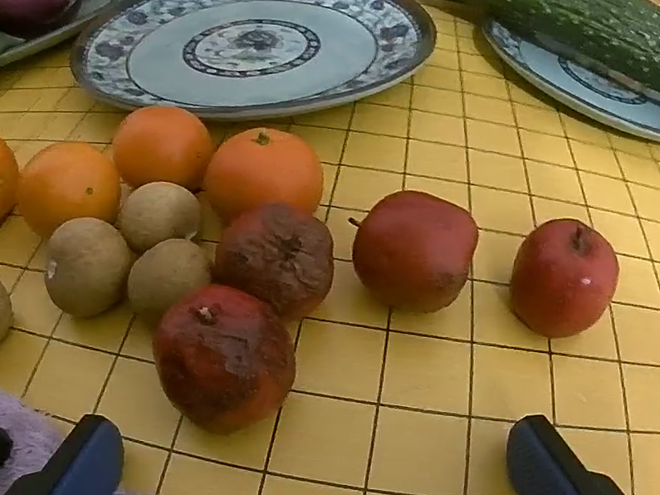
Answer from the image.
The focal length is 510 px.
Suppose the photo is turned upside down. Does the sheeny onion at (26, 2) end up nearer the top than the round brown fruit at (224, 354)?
no
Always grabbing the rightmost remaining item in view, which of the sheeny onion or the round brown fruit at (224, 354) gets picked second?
the sheeny onion
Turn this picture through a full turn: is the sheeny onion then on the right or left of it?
left
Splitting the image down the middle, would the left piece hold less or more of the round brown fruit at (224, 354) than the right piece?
more
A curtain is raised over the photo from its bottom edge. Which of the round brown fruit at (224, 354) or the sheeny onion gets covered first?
the round brown fruit
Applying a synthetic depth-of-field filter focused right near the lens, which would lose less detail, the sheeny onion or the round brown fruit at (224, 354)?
the round brown fruit
